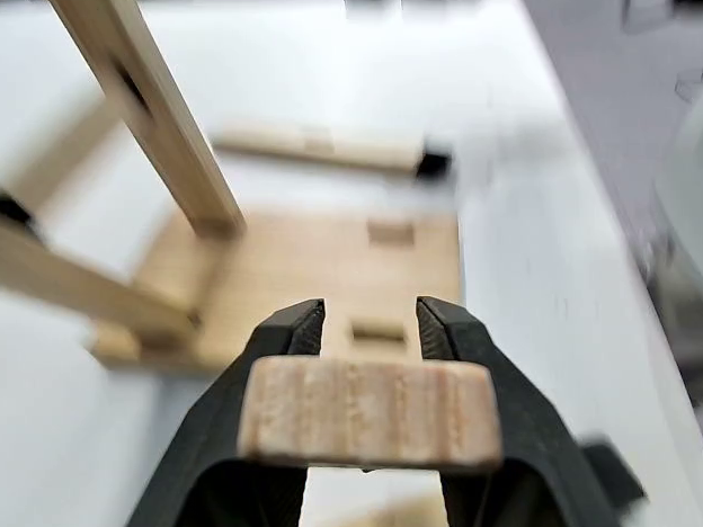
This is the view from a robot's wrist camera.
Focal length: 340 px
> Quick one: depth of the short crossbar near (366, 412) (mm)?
Estimated at 50 millimetres.
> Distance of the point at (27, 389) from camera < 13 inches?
Yep.
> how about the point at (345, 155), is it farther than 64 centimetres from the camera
Nope.
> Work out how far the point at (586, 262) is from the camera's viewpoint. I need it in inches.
I'd estimate 9.9 inches.
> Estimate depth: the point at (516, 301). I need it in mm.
Somewhere near 239 millimetres.
